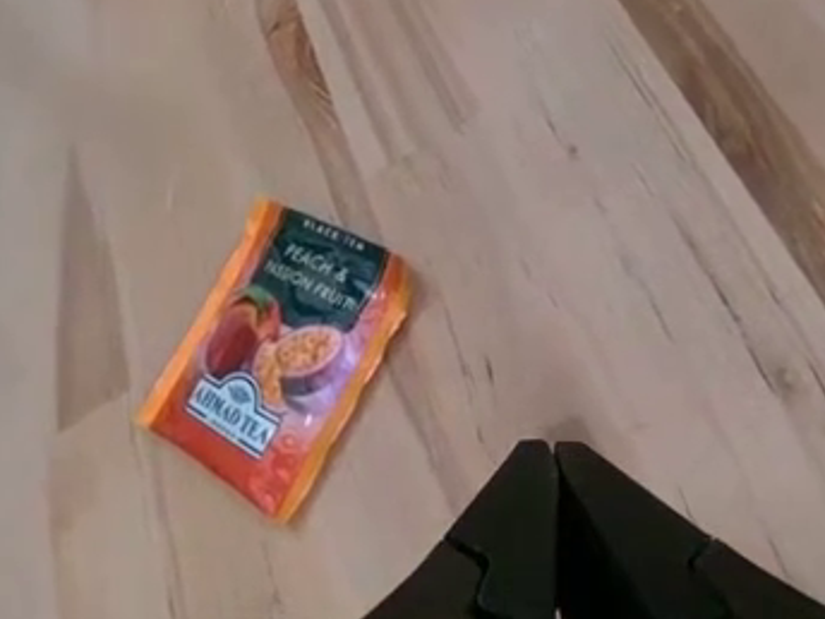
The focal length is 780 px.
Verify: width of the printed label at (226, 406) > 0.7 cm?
yes
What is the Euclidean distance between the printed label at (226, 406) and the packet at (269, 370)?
1.7 cm
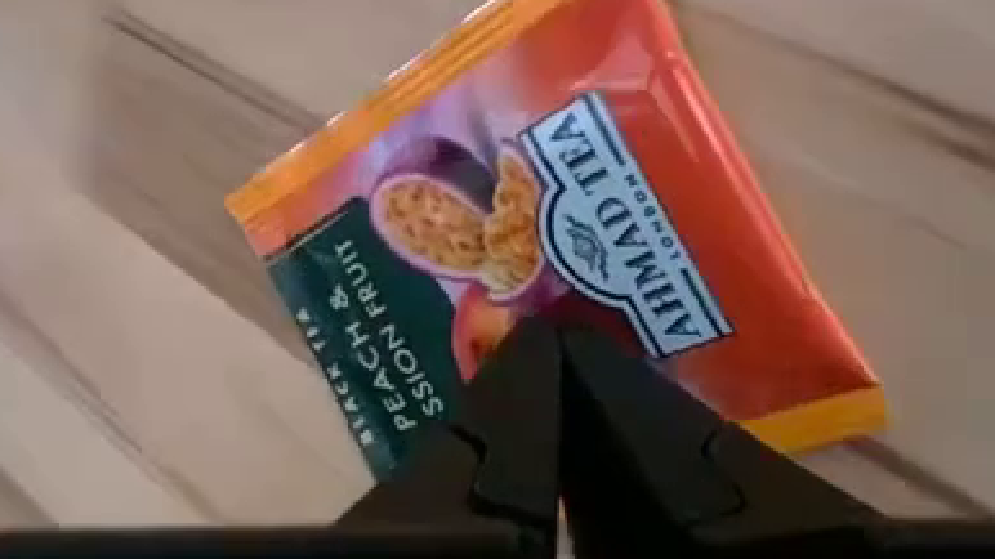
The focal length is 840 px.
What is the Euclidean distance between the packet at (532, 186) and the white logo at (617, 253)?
1.4 cm
